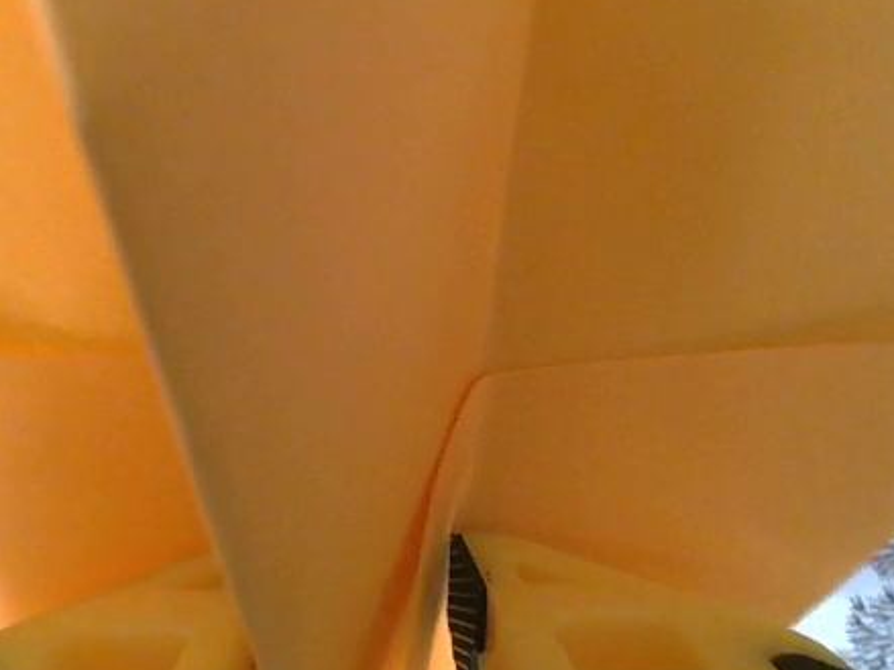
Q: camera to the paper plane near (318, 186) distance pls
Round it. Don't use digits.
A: Three inches
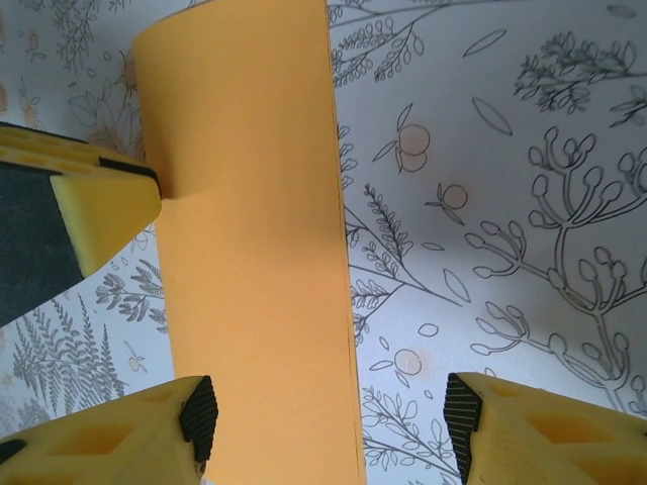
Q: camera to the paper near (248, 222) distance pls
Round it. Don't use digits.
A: Six inches
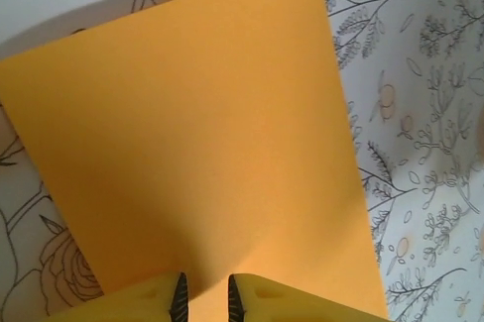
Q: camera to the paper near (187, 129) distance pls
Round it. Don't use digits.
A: Four inches
